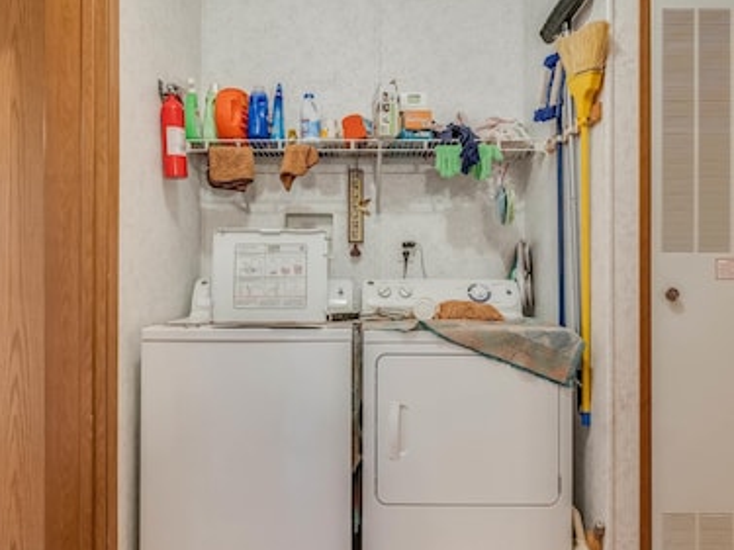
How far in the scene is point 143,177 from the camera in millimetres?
2007

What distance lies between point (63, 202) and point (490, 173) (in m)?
1.67

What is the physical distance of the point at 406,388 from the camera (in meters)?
1.92

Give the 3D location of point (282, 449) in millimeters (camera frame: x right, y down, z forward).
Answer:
(-278, 573, 1880)

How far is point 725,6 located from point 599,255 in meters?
0.85

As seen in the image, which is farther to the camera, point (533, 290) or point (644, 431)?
point (533, 290)

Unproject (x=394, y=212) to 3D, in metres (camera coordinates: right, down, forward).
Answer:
(0.13, -0.30, 2.75)

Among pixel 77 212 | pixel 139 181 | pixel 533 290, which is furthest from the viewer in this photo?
pixel 533 290

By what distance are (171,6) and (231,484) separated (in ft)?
5.99

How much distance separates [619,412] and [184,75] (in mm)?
2139

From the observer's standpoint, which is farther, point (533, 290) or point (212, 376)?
point (533, 290)

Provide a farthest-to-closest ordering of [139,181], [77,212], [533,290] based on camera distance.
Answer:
[533,290]
[139,181]
[77,212]

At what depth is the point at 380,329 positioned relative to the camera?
1.94 meters

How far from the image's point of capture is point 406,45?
9.15ft

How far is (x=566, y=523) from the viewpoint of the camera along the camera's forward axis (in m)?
1.90

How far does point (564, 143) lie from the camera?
7.24 ft

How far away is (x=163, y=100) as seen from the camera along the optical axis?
2209mm

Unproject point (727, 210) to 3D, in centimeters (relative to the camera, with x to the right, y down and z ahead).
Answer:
(113, -20, 183)

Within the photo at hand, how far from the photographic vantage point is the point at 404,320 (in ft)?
7.04

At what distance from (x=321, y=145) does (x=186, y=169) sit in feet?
1.89

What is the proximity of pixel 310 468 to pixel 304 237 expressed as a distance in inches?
30.6

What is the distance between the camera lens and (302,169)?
2355mm
